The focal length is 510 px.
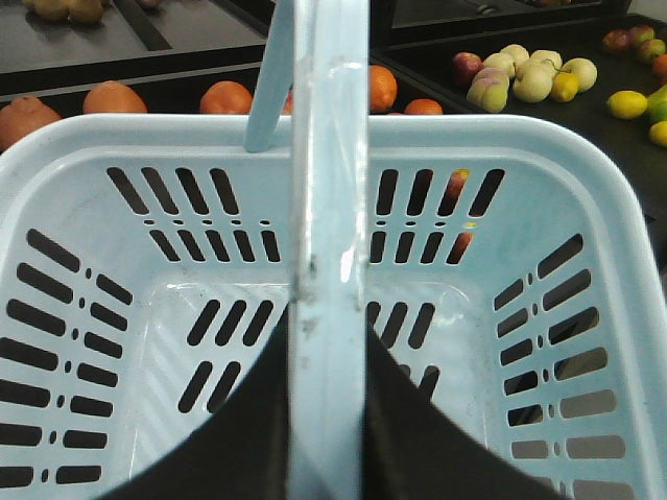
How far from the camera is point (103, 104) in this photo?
2.569 ft

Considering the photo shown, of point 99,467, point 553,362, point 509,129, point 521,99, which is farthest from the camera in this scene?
point 521,99

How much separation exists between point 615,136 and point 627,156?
0.251 feet

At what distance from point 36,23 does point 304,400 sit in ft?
4.819

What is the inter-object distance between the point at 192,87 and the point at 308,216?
92.8 cm

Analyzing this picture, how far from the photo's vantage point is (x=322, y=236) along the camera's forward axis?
87 mm

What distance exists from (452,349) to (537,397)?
0.229ft

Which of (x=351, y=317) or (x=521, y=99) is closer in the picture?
(x=351, y=317)

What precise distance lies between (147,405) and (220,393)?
0.042m

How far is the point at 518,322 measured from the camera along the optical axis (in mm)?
286

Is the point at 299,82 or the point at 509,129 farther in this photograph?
the point at 509,129

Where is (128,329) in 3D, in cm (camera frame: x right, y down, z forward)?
(-12.3, 4.8, 31.2)

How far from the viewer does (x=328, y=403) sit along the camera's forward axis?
0.263 feet

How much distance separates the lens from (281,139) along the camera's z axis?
22.2 centimetres

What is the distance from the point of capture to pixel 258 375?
91 mm

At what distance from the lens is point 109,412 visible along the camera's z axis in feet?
0.958

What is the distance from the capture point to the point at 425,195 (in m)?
0.273

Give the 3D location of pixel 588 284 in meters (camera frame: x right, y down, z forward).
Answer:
(0.108, 0.015, 0.224)

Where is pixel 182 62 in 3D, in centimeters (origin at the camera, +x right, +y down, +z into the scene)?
(-29.5, -36.7, 99.2)

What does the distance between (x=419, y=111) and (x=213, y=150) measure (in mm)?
743

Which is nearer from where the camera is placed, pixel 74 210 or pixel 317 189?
pixel 317 189

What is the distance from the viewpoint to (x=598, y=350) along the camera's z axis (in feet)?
0.719

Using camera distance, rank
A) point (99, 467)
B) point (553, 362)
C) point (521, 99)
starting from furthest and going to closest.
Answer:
point (521, 99) > point (99, 467) > point (553, 362)
